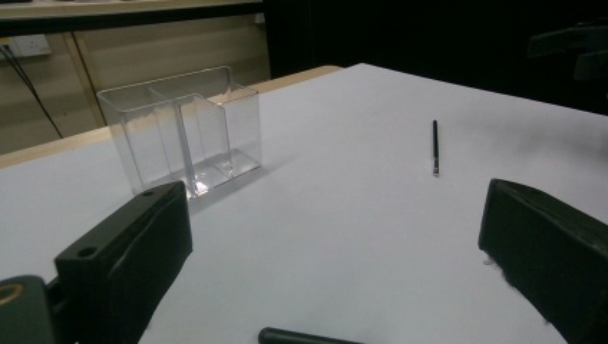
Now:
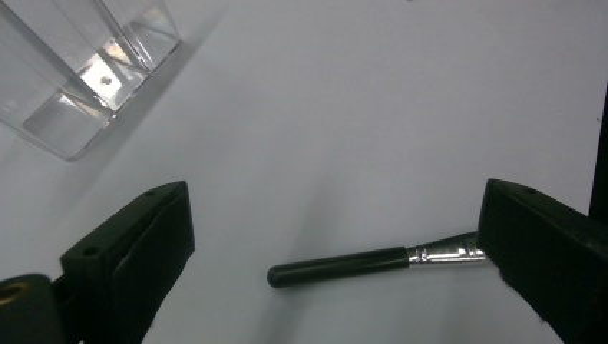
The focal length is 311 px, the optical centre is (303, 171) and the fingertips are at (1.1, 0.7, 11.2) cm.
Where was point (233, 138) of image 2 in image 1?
[272, 230]
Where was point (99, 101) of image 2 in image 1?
[193, 186]
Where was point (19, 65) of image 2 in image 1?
[162, 151]
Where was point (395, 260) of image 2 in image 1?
out of view
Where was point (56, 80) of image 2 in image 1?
[174, 167]
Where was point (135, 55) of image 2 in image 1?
[227, 166]
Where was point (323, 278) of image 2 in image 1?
out of view
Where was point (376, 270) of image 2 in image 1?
out of view
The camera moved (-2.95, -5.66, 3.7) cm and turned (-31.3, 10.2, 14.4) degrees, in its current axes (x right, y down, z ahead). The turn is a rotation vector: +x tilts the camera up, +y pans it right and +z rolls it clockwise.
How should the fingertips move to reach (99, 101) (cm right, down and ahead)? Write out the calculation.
In image 1: (193, 186)
Lens distortion: small
With the camera's turn undone = (193, 186) rotated by (31.3, -10.2, -14.4) degrees = (93, 40)
Shift in y = 40 − 101 = -61 px
Pixels from centre = 40 − 171 = -131 px
Depth = (focal length × move down − pixels from centre × move ahead) / shift = (311 × (-5.66) − (-131) × 3.7) / (-61) = (-1760.26 − (-484.7)) / (-61) = -1275.56 / (-61) = 20.9 cm
Right of the camera = (x − centre x) × depth / focal length = (99 − 303) × 20.9 / 311 = -13.7 cm
Down from the camera = (y − centre y) × depth / focal length = (101 − 171) × 20.9 / 311 = -4.7 cm
Offset = (right, down, depth) − fingertips = (-13.7, -4.7, 20.9) − (1.1, 0.7, 11.2) = (-14.8, -5.4, 9.7) cm
Between the fingers? no
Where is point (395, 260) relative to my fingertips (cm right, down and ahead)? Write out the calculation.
In image 1: out of view, so can't triangulate
Depth ≈ 16.2 cm
Right of the camera = (x − centre x) × depth / focal length = (395 − 303) × 16.2 / 311 = 4.8 cm
Down from the camera = (y − centre y) × depth / focal length = (260 − 171) × 16.2 / 311 = 4.6 cm
Offset = (right, down, depth) − fingertips = (4.8, 4.6, 16.2) − (1.1, 0.7, 11.2) = (3.7, 3.9, 5.0) cm
Between the fingers? no
